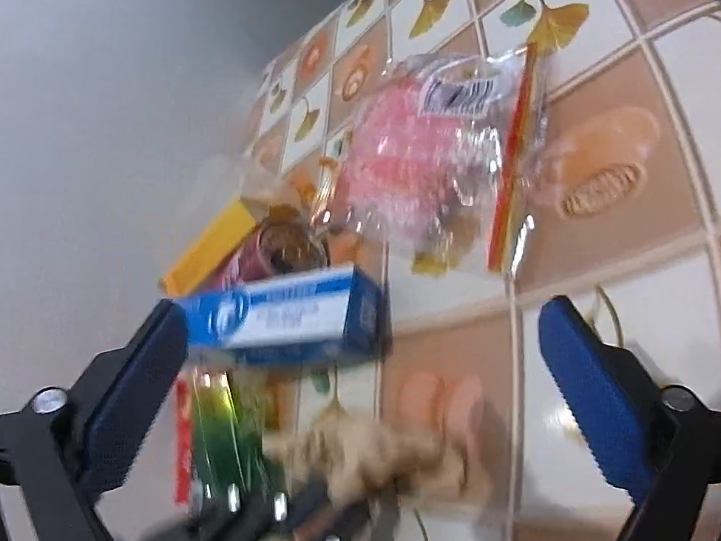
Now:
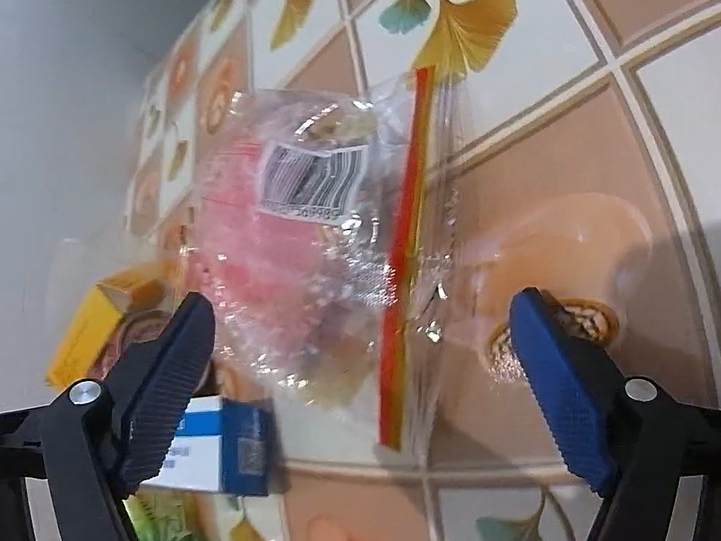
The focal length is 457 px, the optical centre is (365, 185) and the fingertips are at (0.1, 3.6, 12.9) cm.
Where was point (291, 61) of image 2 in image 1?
[428, 44]
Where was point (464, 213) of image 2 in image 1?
[551, 127]
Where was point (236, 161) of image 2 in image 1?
[397, 93]
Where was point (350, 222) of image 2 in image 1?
[482, 124]
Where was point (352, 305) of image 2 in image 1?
[476, 176]
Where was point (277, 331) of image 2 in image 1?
[416, 201]
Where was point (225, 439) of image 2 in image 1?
[353, 296]
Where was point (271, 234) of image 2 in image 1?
[425, 131]
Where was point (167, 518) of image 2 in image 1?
[251, 410]
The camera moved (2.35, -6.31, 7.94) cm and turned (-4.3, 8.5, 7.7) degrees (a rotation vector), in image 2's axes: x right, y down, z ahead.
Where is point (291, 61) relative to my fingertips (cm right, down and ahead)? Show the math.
Match in image 1: (428, 44)
Lens distortion: small
Without the rotation = (428, 44) rotated by (4.3, -8.5, -7.7) degrees = (339, 4)
Shift in y = 4 - 61 = -57 px
Pixels from centre = 4 - 185 = -181 px
Depth = (focal length · move down - pixels from centre · move ahead) / shift = (457 · (-6.31) - (-181) · 7.94) / (-57) = (-2883.67 - (-1437.14)) / (-57) = -1446.53 / (-57) = 25.4 cm
Right of the camera ≈ -4.2 cm
Down from the camera ≈ -7.1 cm
Offset = (right, down, depth) - fingertips = (-4.2, -7.1, 25.4) - (0.1, 3.6, 12.9) = (-4.3, -10.7, 12.5) cm
Between the fingers? no
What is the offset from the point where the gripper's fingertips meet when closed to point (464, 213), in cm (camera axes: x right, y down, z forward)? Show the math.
Match in image 1: (551, 127)
Lens distortion: small
Without the rotation = (551, 127) rotated by (4.3, -8.5, -7.7) degrees = (467, 76)
Shift in y = 76 - 213 = -137 px
Pixels from centre = 76 - 185 = -109 px
Depth = (focal length · move down - pixels from centre · move ahead) / shift = (457 · (-6.31) - (-109) · 7.94) / (-137) = (-2883.67 - (-865.46)) / (-137) = -2018.21 / (-137) = 14.7 cm
Right of the camera = (x - centre x) · depth / focal length = (464 - 365) · 14.7 / 457 = 3.2 cm
Down from the camera = (y - centre y) · depth / focal length = (213 - 185) · 14.7 / 457 = 0.9 cm
Offset = (right, down, depth) - fingertips = (3.2, 0.9, 14.7) - (0.1, 3.6, 12.9) = (3.1, -2.7, 1.8) cm
Between the fingers? no
